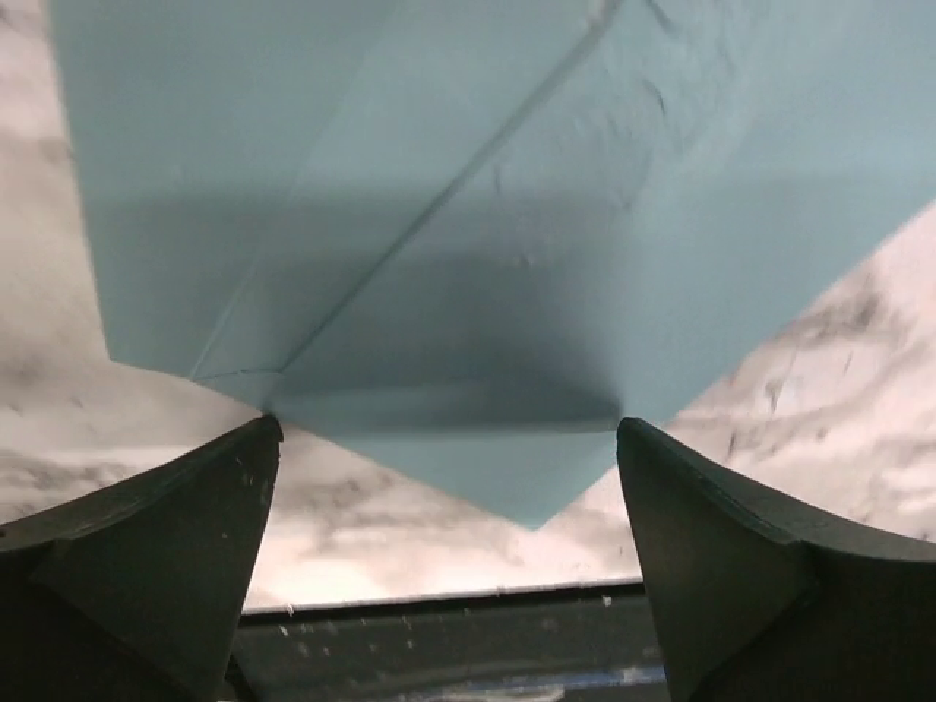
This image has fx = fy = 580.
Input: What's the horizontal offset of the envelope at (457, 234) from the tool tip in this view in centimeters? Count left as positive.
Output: -0.3
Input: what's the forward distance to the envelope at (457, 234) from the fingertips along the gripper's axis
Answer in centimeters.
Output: 1.7
